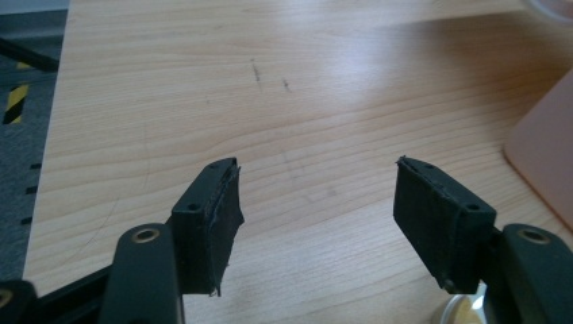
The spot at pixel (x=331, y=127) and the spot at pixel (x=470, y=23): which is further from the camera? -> spot at pixel (x=470, y=23)
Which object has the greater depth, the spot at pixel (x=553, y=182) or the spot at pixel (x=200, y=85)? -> spot at pixel (x=200, y=85)
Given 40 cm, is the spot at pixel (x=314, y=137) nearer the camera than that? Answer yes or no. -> yes
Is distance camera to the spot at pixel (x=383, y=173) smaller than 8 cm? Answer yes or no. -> no
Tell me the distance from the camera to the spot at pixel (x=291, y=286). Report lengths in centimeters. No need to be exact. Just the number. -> 15
